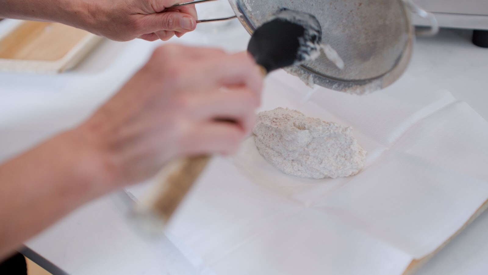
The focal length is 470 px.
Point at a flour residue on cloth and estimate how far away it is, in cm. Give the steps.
Location: (307, 145)
Edges: (254, 128), (363, 163)
Size in pixels = sqrt((363 - 254)^2 + (163 - 128)^2) = 114 px
Actual size: about 11.6 cm
Depth = focal length * actual size / size in pixels = 470 * 11.6 / 114 = 47.8 cm
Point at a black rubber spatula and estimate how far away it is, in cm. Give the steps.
Location: (270, 56)
Edges: (140, 227), (306, 13)
Size in pixels = sqrt((306 - 140)^2 + (227 - 13)^2) = 271 px
Actual size: about 21.0 cm
Depth = focal length * actual size / size in pixels = 470 * 21.0 / 271 = 36.4 cm
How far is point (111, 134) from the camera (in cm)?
27.6
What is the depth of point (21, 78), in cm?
65.9
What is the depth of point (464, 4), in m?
0.543
